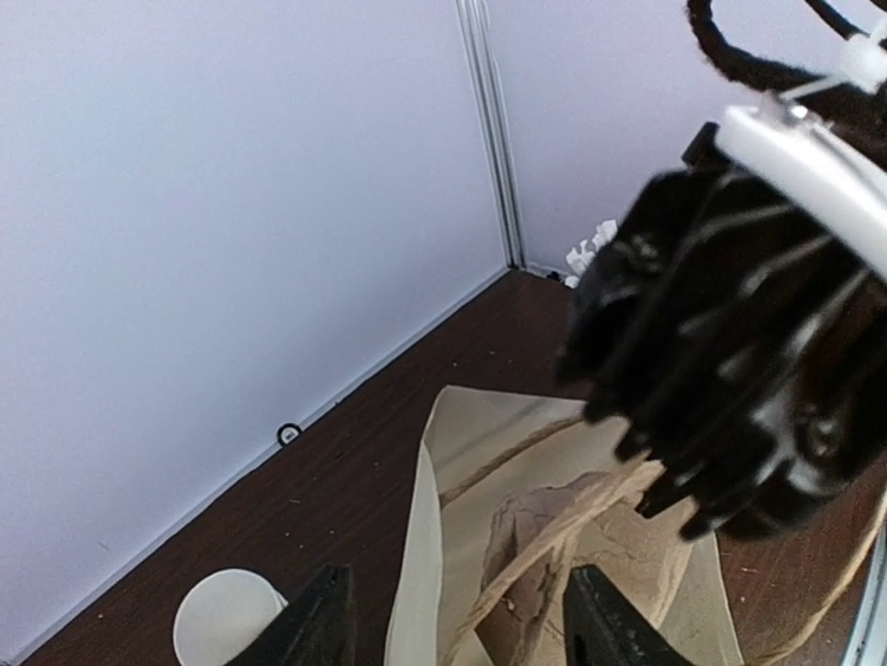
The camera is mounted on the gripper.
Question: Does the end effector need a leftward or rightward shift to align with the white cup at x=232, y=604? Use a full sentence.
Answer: For alignment with the white cup at x=232, y=604, the direction of travel is left.

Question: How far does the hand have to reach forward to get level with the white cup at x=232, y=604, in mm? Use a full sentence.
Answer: The forward offset of the white cup at x=232, y=604 from the gripper's fingertips along the gripper's pointing direction is 114 millimetres.

